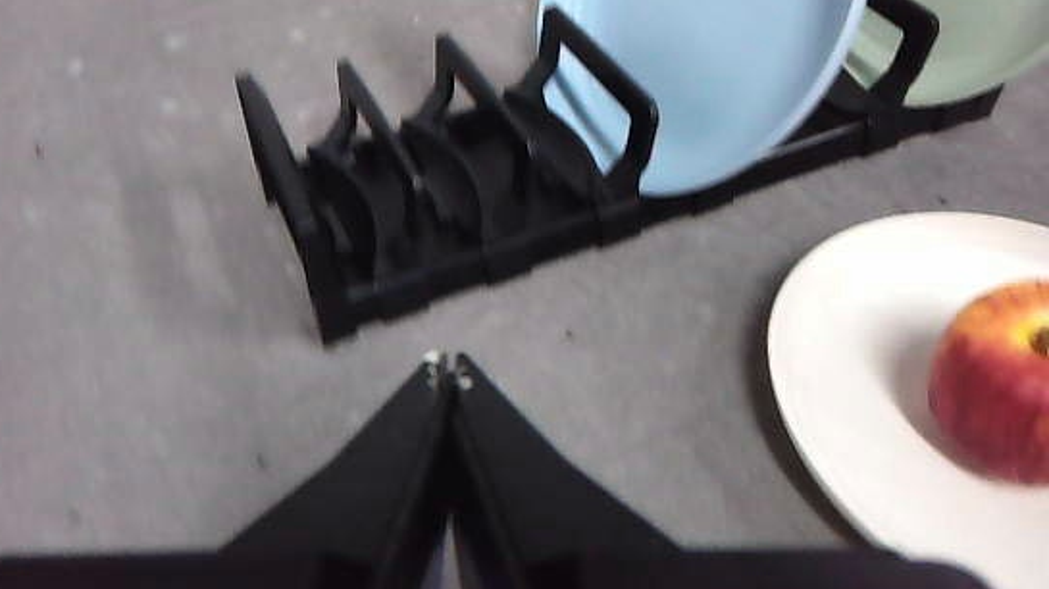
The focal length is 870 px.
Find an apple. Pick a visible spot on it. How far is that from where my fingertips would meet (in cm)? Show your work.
Where the fingertips would meet: at (447, 384), depth ≈ 13.3 cm
Apple: at (997, 378), depth ≈ 30.9 cm
Forward = object depth - fingertip depth = 30.9 - 13.3 = 17.6 cm
Right of the fingertips ≈ 19.3 cm
Down from the fingertips ≈ 3.3 cm
Distance = √(forward² + right² + down²) = √(17.6² + 19.3² + 3.3²) = 26.3 cm
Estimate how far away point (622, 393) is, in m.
0.376
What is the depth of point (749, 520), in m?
0.333
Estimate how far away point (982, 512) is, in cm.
32.0
